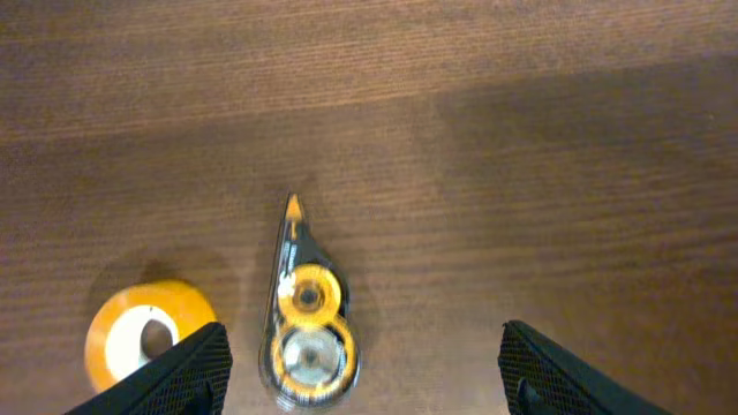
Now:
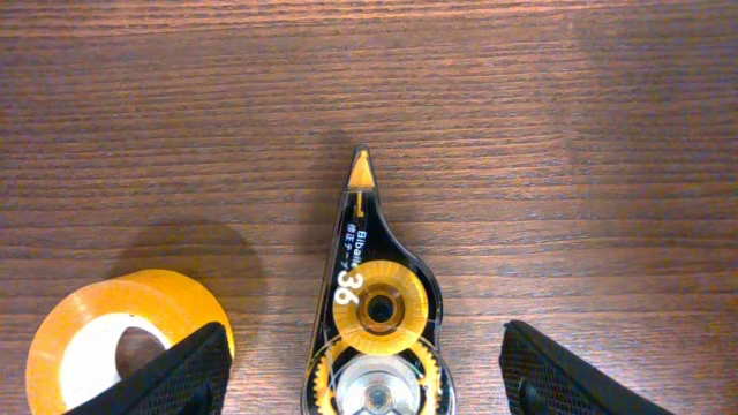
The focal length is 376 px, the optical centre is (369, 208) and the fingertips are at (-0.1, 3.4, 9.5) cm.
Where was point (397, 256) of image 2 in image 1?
[317, 261]
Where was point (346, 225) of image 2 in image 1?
[284, 243]
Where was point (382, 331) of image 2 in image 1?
[311, 312]
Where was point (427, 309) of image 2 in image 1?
[340, 296]
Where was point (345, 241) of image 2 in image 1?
[284, 253]
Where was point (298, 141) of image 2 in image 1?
[256, 190]
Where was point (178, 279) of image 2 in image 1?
[180, 285]
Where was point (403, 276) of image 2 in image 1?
[322, 274]
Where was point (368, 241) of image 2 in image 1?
[298, 252]
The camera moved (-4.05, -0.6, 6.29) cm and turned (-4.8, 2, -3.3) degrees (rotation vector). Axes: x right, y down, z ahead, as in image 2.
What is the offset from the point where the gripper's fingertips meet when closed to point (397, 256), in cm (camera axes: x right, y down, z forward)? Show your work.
Same point in image 1: (317, 261)
Lens distortion: small
Without the rotation = (317, 261) rotated by (4.8, -2, 3.3) degrees = (302, 226)
Shift in x = 302 − 397 = -95 px
Pixels from centre = 302 − 369 = -67 px
Depth = (focal length × move right − pixels from centre × move ahead) / shift = (376 × (-4.05) − (-67) × 6.29) / (-95) = (-1522.8 − (-421.43)) / (-95) = -1101.37 / (-95) = 11.6 cm
Right of the camera = (x − centre x) × depth / focal length = (397 − 369) × 11.6 / 376 = 0.9 cm
Down from the camera = (y − centre y) × depth / focal length = (256 − 208) × 11.6 / 376 = 1.5 cm
From the fingertips = (right, down, depth) − fingertips = (0.9, 1.5, 11.6) − (-0.1, 3.4, 9.5) = (1.0, -1.9, 2.1) cm
Between the fingers? no
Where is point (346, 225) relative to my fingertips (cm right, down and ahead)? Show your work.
Same point in image 1: (284, 243)
Lens distortion: small
Without the rotation = (284, 243) rotated by (4.8, -2, 3.3) degrees = (269, 206)
Shift in x = 269 − 346 = -77 px
Pixels from centre = 269 − 369 = -100 px
Depth = (focal length × move right − pixels from centre × move ahead) / shift = (376 × (-4.05) − (-100) × 6.29) / (-77) = (-1522.8 − (-629)) / (-77) = -893.8 / (-77) = 11.6 cm
Right of the camera = (x − centre x) × depth / focal length = (346 − 369) × 11.6 / 376 = -0.7 cm
Down from the camera = (y − centre y) × depth / focal length = (225 − 208) × 11.6 / 376 = 0.5 cm
From the fingertips = (right, down, depth) − fingertips = (-0.7, 0.5, 11.6) − (-0.1, 3.4, 9.5) = (-0.6, -2.9, 2.1) cm
Between the fingers? no
